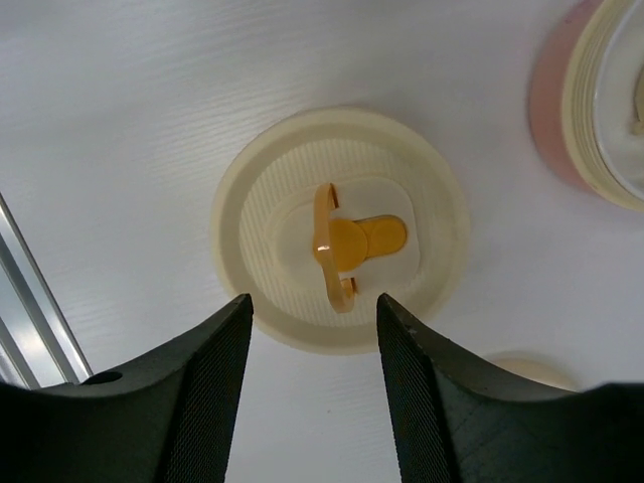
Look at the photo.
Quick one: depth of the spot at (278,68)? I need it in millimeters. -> 211
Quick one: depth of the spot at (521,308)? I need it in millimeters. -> 253
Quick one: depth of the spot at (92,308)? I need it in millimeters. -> 263
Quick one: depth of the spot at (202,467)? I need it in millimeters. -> 83
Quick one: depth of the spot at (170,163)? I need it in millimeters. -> 230
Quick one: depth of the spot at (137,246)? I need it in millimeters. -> 247
